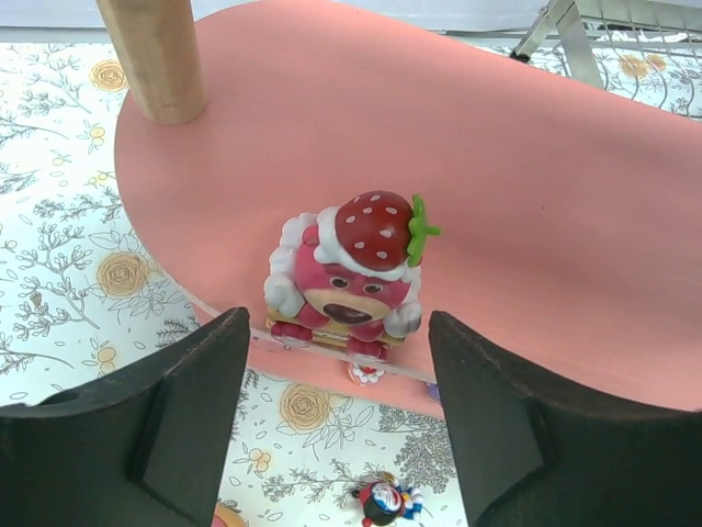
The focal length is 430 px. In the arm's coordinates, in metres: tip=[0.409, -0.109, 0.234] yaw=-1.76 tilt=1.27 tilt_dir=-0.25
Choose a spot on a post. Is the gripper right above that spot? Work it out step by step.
Post: at (151, 32)
Spot straight below the gripper: (338, 319)
Offset right in the image: about -0.069 m
Offset up in the image: about 0.084 m
Image right, in the arm's axes = (cos(yaw), sin(yaw)) = (cos(-1.76), sin(-1.76)) = (-0.188, -0.982)
Image up, in the arm's axes = (-sin(yaw), cos(yaw)) = (0.982, -0.188)
Move = offset right * image right + offset up * image up = -0.069 * (-0.188, -0.982) + 0.084 * (0.982, -0.188) = (0.095, 0.052) m
Target = tip + move = (0.409, -0.109) + (0.095, 0.052) = (0.504, -0.057) m
Length of the move = sqrt(0.095^2 + 0.052^2) = 0.108 m
Lined up (within 0.02 m)? 0.108 >= 0.02, so no
